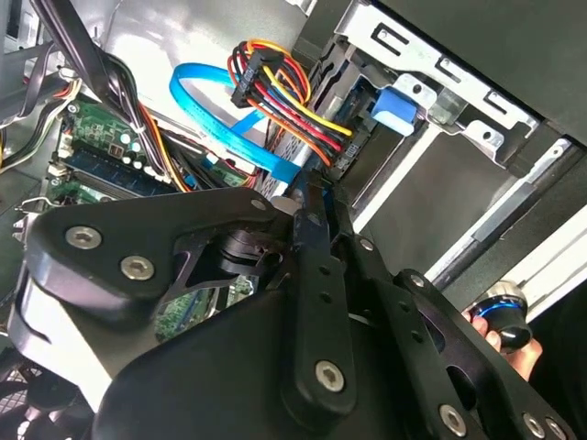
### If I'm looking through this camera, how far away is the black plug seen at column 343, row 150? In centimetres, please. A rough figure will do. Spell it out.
Fifteen centimetres

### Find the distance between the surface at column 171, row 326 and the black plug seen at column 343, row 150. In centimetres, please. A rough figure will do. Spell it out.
Thirty-four centimetres

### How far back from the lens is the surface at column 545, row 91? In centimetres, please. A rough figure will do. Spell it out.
Twelve centimetres

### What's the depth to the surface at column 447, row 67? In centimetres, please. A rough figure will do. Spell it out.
Twelve centimetres

